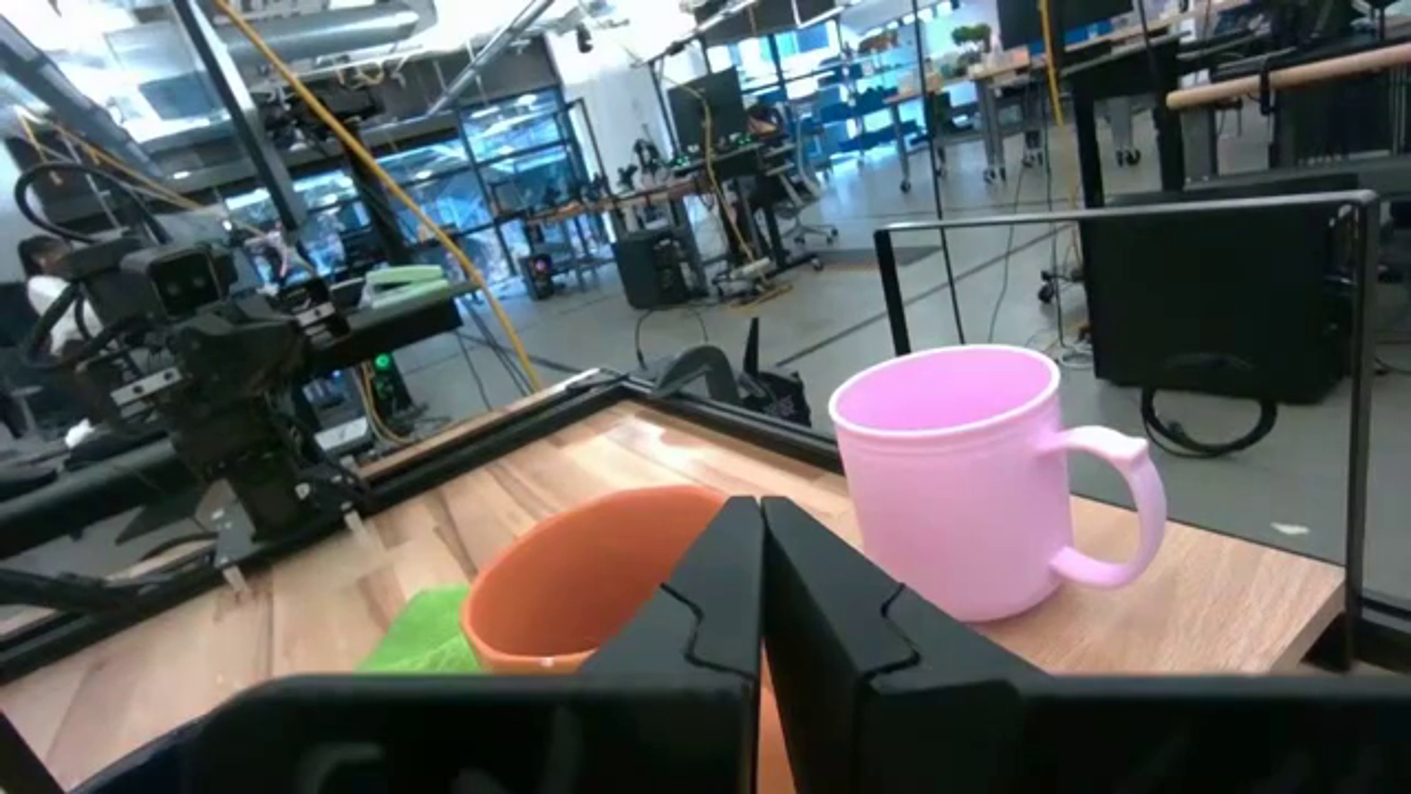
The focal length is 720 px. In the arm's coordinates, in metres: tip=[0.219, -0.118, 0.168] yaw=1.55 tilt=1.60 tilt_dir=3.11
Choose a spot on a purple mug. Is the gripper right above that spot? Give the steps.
Purple mug: at (960, 473)
Where the gripper would land: below the image
Offset right in the image ≈ 0.062 m
Offset up in the image ≈ 0.126 m
Image right, in the arm's axes = (cos(yaw), sin(yaw)) = (cos(1.55), sin(1.55)) = (0.021, 1.000)
Image up, in the arm's axes = (-sin(yaw), cos(yaw)) = (-1.000, 0.021)
Move = offset right · image right + offset up · image up = 0.062 · (0.021, 1.000) + 0.126 · (-1.000, 0.021) = (-0.125, 0.065) m
Target = tip + move = (0.219, -0.118) + (-0.125, 0.065) = (0.094, -0.053) m
Distance to move = √((-0.125)² + 0.065²) = 0.141 m
Lined up (within 0.02 m)? 0.141 ≥ 0.02, so no
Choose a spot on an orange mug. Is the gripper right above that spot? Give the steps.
Orange mug: at (585, 583)
Where the gripper would land: below the image
Offset right in the image ≈ -0.072 m
Offset up in the image ≈ 0.119 m
Image right, in the arm's axes = (cos(yaw), sin(yaw)) = (cos(1.55), sin(1.55)) = (0.021, 1.000)
Image up, in the arm's axes = (-sin(yaw), cos(yaw)) = (-1.000, 0.021)
Move = offset right · image right + offset up · image up = -0.072 · (0.021, 1.000) + 0.119 · (-1.000, 0.021) = (-0.121, -0.070) m
Target = tip + move = (0.219, -0.118) + (-0.121, -0.070) = (0.098, -0.188) m
Distance to move = √((-0.121)² + (-0.070)²) = 0.140 m
Lined up (within 0.02 m)? 0.140 ≥ 0.02, so no
